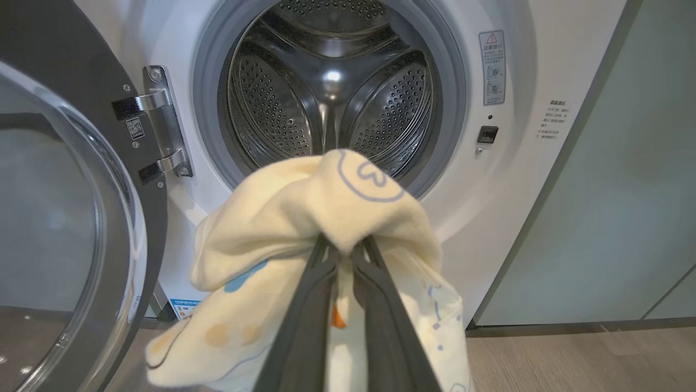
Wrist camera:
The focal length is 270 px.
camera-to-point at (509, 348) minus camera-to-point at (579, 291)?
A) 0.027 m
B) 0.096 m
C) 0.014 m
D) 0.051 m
B) 0.096 m
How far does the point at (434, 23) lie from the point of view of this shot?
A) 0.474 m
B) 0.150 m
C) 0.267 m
C) 0.267 m
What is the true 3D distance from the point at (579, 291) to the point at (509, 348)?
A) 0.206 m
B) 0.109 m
A) 0.206 m
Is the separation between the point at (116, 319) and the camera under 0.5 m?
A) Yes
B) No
A) Yes
